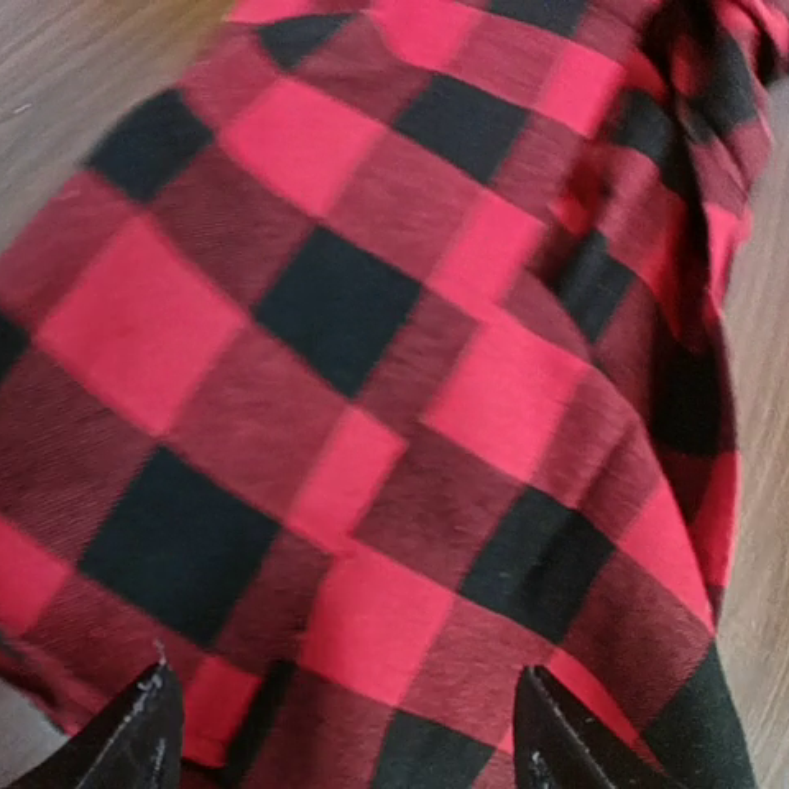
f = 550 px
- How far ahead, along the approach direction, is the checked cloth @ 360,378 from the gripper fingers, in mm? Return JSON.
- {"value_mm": 77}
